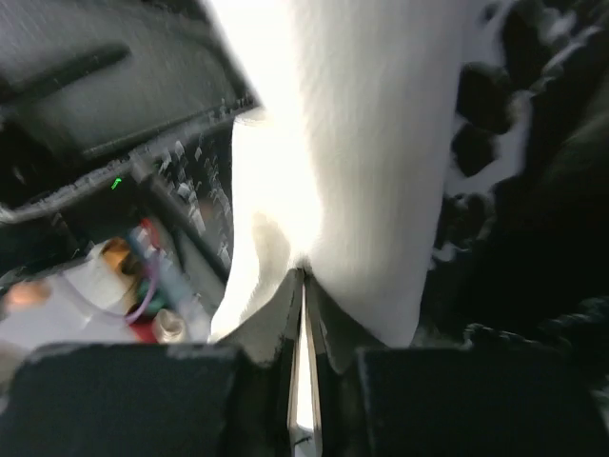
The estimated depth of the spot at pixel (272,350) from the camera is 74 millimetres.
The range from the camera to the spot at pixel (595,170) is 58 millimetres.
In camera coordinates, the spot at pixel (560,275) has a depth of 70 millimetres.
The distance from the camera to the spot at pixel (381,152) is 81 millimetres.
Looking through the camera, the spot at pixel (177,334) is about 692 millimetres away.
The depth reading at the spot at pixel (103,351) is 34 millimetres.
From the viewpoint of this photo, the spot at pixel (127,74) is 86 millimetres away.
